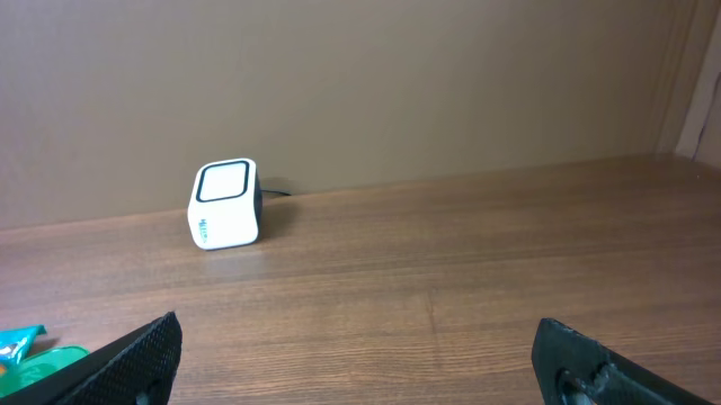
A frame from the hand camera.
To set a block down between the teal packet near <18, 343> and the white barcode scanner in the image, which side of the teal packet near <18, 343> should it go on, right or left?
a: left
b: right
-> b
After rotating the frame by 180°, which direction from the white barcode scanner, left or right, would you look to find the teal packet near <18, 343>?
a: left
b: right
-> b
Zoomed in at the top of this image and scrolling down, which of the white barcode scanner or the teal packet near <18, 343> comes into view first?
a: the teal packet
b: the white barcode scanner
-> b
